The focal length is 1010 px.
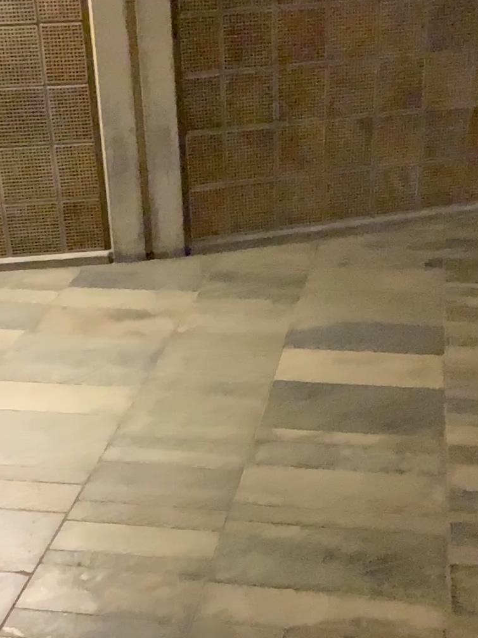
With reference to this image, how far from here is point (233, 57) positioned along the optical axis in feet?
15.2

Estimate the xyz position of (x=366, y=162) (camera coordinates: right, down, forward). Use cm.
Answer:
(63, -77, 502)

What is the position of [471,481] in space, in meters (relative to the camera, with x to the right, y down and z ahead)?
(0.68, 0.47, 2.91)

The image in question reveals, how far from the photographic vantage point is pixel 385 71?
4861 mm

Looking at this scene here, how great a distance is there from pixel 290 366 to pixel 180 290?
3.01ft

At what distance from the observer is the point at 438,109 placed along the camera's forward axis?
502 cm

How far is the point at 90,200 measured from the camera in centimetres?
470

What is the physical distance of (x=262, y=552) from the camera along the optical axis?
8.60ft

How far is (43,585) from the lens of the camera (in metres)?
2.52

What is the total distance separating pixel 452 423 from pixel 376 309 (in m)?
1.01

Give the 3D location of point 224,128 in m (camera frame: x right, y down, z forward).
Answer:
(-0.07, -0.88, 4.75)

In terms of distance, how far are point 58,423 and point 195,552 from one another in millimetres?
887

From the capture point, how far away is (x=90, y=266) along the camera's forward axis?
15.4ft

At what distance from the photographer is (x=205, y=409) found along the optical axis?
339 cm

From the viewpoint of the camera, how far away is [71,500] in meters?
2.89
